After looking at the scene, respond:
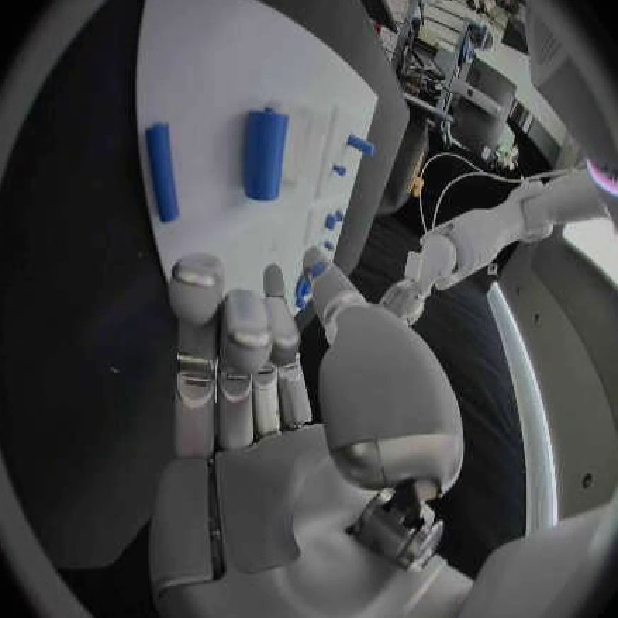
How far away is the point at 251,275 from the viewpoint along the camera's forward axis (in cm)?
21.9

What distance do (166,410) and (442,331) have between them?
1690 mm

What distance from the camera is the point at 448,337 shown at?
1.277 m

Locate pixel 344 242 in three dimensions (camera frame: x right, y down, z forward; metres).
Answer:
(0.102, -0.155, 0.534)

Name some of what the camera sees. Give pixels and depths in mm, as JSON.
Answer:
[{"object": "cylinder", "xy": [265, 154], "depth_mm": 120}]

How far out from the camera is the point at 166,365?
0.533 ft

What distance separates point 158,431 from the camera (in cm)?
17.5

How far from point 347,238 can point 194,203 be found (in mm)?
472

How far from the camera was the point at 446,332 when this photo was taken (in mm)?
1306

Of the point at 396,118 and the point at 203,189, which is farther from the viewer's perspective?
the point at 396,118

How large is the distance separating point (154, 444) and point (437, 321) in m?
1.753

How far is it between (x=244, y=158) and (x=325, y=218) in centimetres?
20.5

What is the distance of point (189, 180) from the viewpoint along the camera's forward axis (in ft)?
0.375

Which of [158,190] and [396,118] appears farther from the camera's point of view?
[396,118]

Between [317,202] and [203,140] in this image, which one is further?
[317,202]

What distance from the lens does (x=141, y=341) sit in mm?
125

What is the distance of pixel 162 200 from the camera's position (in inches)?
3.67

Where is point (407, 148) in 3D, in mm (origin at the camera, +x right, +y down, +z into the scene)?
(717, -951, 1098)
